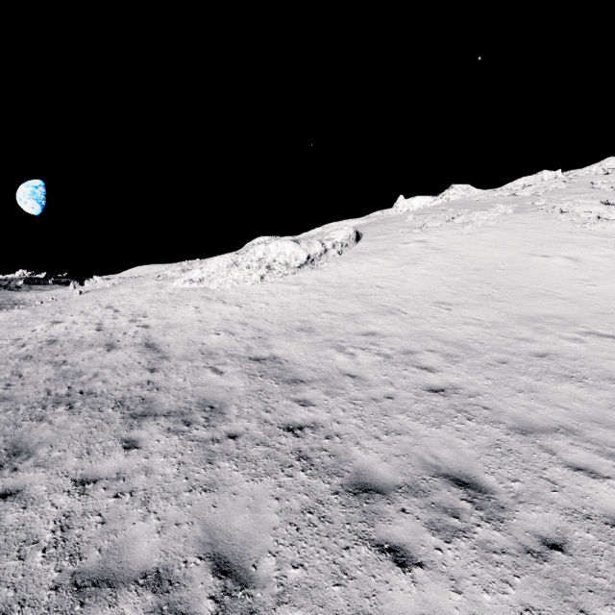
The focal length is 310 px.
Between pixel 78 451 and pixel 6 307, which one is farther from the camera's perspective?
pixel 6 307

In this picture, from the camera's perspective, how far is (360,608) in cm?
377

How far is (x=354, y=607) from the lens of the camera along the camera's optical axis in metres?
3.78

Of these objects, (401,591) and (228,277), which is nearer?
(401,591)

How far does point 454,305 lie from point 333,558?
12.2 meters

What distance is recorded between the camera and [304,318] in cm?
1461

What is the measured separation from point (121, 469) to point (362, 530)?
4796 millimetres

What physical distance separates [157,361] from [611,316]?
17232 millimetres

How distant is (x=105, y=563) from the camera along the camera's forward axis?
4410mm

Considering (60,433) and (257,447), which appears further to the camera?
(60,433)

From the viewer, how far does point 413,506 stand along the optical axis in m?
5.14

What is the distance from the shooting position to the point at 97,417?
804 centimetres

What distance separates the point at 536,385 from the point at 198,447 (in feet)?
28.9

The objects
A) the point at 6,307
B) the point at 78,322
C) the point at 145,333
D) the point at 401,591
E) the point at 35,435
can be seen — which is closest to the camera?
the point at 401,591

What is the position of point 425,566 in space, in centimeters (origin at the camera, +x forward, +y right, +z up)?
(423, 162, -356)

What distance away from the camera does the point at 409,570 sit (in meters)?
4.18

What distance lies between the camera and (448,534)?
15.3 feet

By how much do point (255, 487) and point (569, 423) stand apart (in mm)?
7061

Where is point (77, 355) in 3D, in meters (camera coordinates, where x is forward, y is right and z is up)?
(13.01, -9.74, -2.01)

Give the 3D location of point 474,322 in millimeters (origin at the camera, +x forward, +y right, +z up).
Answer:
(12336, 6688, -598)

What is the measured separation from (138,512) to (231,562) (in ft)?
6.45

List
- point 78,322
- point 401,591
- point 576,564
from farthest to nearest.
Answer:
point 78,322 > point 576,564 > point 401,591

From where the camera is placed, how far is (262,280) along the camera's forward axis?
21656mm
